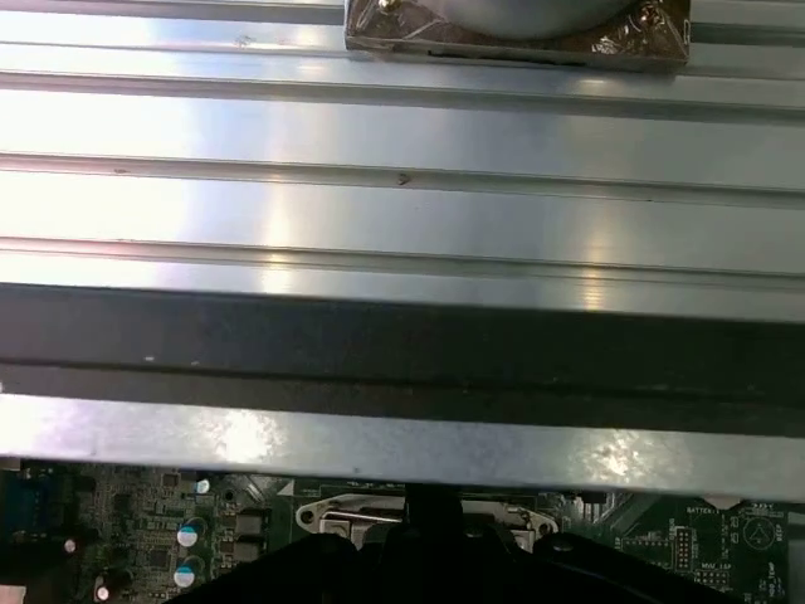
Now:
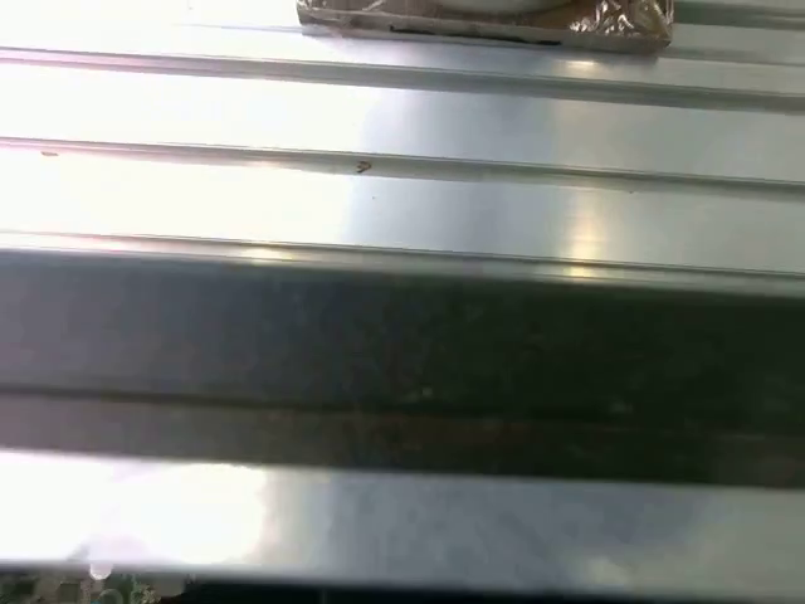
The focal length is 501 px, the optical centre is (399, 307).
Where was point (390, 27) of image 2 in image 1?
[428, 51]
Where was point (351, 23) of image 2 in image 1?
[393, 49]
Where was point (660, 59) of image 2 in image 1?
[678, 77]
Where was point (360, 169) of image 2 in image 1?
[401, 182]
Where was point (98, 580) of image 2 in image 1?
[183, 551]
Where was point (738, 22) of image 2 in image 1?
[752, 40]
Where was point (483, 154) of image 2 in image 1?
[515, 167]
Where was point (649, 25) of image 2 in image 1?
[667, 47]
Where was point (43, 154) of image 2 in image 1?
[116, 172]
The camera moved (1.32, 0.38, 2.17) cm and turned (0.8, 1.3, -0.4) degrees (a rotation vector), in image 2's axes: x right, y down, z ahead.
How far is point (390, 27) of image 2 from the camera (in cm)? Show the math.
Match in image 1: (428, 51)
Lens distortion: small
With the camera's turn undone = (428, 51) rotated by (-0.8, -1.3, 0.4) degrees = (418, 60)
Shift in y = 60 - 27 = 33 px
Pixels from centre = 60 - 307 = -247 px
Depth = (focal length * move down - pixels from centre * move ahead) / shift = (501 * 0.38 - (-247) * 2.17) / 33 = (190.38 - (-535.99)) / 33 = 726.37 / 33 = 22.0 cm
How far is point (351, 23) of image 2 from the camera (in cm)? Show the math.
Match in image 1: (393, 49)
Lens distortion: small
With the camera's turn undone = (393, 49) rotated by (-0.8, -1.3, 0.4) degrees = (383, 58)
Shift in y = 58 - 23 = 35 px
Pixels from centre = 58 - 307 = -249 px
Depth = (focal length * move down - pixels from centre * move ahead) / shift = (501 * 0.38 - (-249) * 2.17) / 35 = (190.38 - (-540.33)) / 35 = 730.71 / 35 = 20.9 cm
